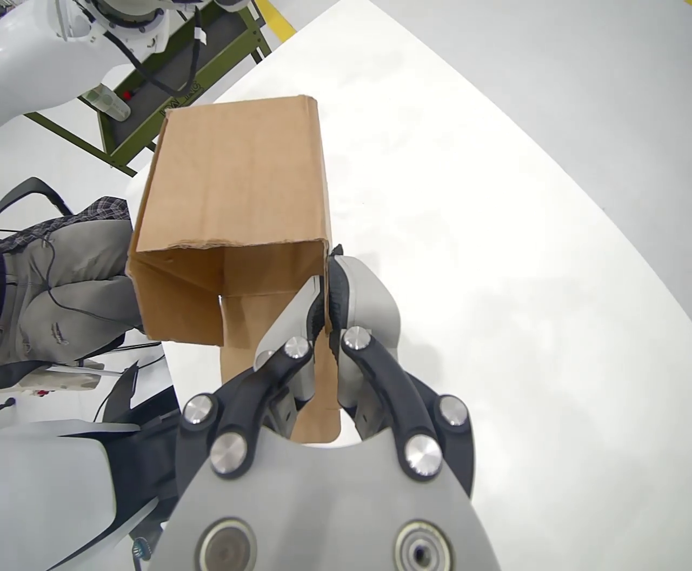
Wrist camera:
how far away is the point at column 154, row 386 from the camera in this shot
A rough figure will do. Write numbers in words.
seventy-two centimetres

What distance separates the point at column 114, row 533 from the point at column 154, row 386? A rough figure will do. Write numbers in words.
thirty-six centimetres

What's the depth to the point at column 113, row 497? A rough figure will do. Write numbers in words.
thirty-eight centimetres

the point at column 569, row 224 or the point at column 335, row 143 nearer to camera
the point at column 569, row 224

camera to the point at column 114, row 533 distance pls
A rough figure will do. Write numbers in words.
forty-one centimetres

Range to the point at column 519, row 509? A rough figure will do. Write numbers in words.
twenty-three centimetres

Give the 3D distance separating the point at column 113, row 497 and the point at column 519, row 509. A rough figure will do. Write numbers in words.
fifty-eight centimetres

So how far away from us is the point at column 515, row 273 in this picture? A rough figure will do. Write numbers in words.
twenty-eight centimetres

